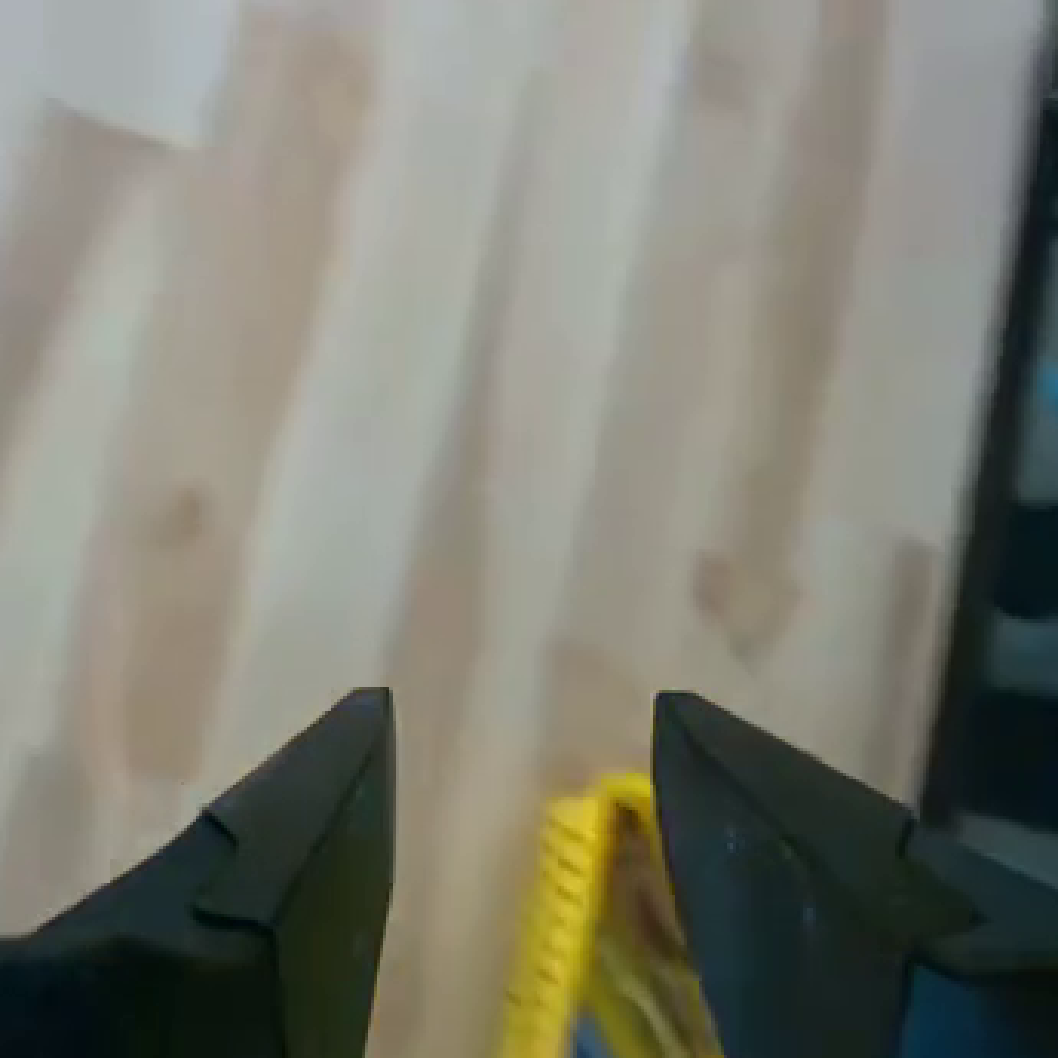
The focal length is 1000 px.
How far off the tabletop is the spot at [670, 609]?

0.0 cm

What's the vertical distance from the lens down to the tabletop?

27.5 cm

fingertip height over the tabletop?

17.2 cm

